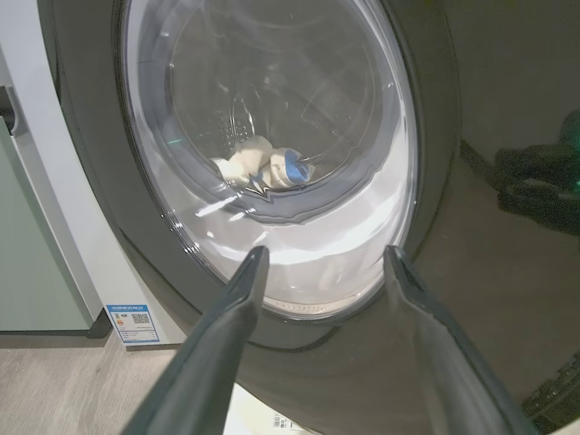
1. dist the small blue label seen at column 131, row 323 to the spot at pixel column 29, row 419, in m? No need to be exact. Digits only.
0.24
2. dist the spot at pixel column 86, row 321 to the spot at pixel column 30, row 342, in m? No need to be exact. Digits only.
0.23
3. dist the spot at pixel column 38, row 395 to the spot at pixel column 132, row 327, in m? No need to be exact. Digits only.
0.22
4. dist the spot at pixel column 124, row 296 to the spot at pixel column 41, row 130, in m? No need to be exact. Digits only.
0.29
